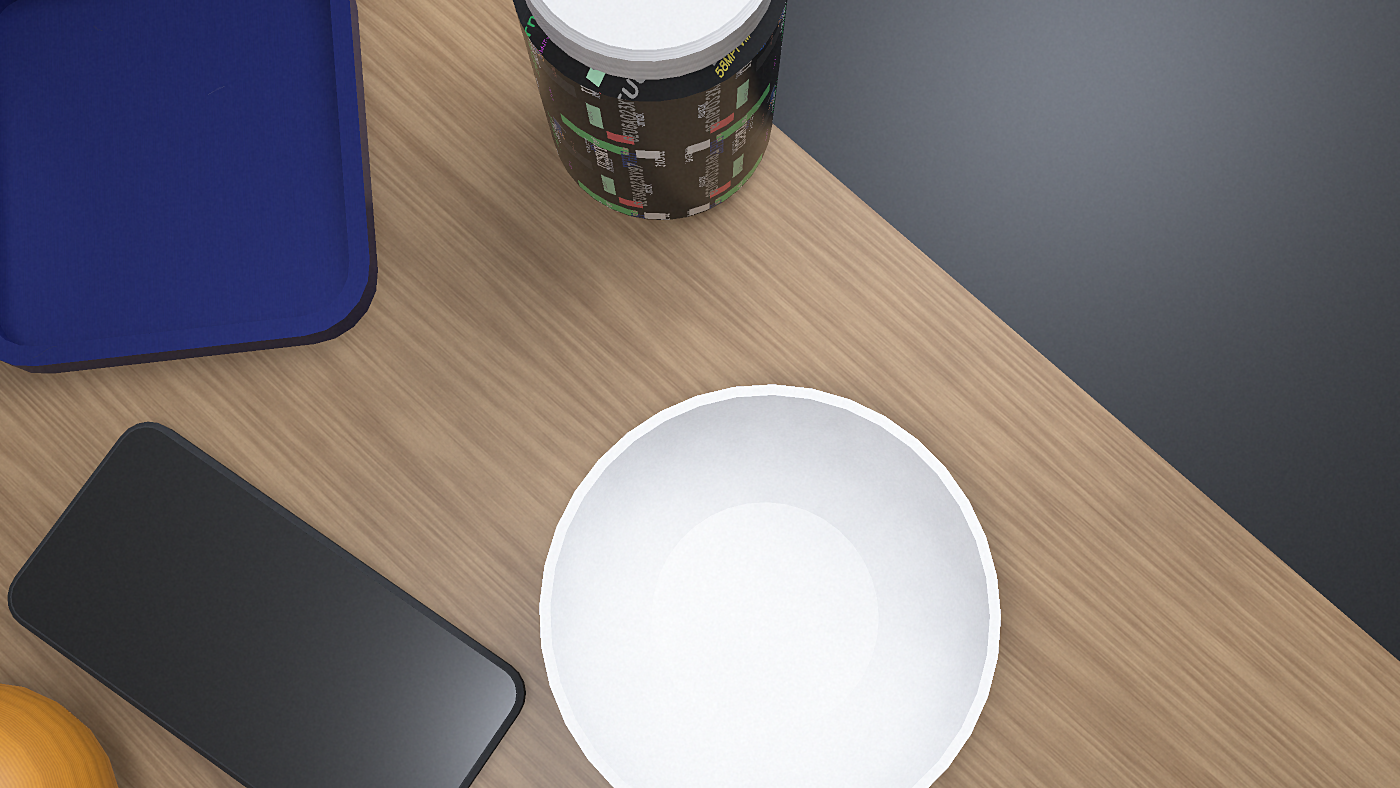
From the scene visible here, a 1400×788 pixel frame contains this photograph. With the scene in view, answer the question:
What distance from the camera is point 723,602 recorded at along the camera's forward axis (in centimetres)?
44.0

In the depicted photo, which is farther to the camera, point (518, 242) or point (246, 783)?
point (518, 242)

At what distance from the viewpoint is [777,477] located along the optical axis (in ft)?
1.449

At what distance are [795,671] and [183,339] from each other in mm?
208

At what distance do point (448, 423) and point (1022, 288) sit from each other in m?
0.182

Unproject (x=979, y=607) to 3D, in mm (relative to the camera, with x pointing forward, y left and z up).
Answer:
(411, -77, -59)

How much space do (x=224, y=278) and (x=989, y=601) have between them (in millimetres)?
250

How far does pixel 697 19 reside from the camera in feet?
1.136

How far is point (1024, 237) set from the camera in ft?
1.527

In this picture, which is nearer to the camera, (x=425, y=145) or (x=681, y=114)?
(x=681, y=114)

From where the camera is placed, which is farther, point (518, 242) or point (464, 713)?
point (518, 242)

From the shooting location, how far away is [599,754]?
15.75 inches

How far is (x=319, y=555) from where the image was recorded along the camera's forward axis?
439 mm

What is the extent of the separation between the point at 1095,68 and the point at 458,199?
207 millimetres

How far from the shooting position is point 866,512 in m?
0.438

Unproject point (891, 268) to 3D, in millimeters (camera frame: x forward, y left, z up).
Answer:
(463, -60, 39)

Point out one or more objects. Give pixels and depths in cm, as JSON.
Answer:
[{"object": "phone", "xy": [257, 631], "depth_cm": 43.5}]

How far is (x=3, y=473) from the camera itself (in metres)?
0.452
